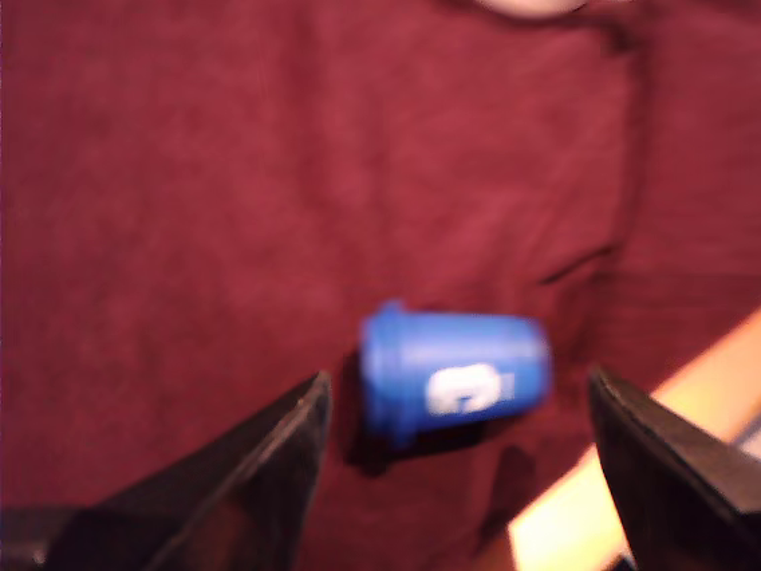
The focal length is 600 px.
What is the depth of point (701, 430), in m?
0.096
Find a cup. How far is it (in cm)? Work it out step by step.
Pixel: (436, 370)
Endpoints: (362, 374), (548, 374)
Size in pixels = 548 - 362 = 186 px
Actual size ~ 4.8 cm
Distance = focal length * actual size / size in pixels = 600 * 4.8 / 186 = 15.5 cm
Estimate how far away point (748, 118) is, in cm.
22.9
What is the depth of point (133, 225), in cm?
18.3
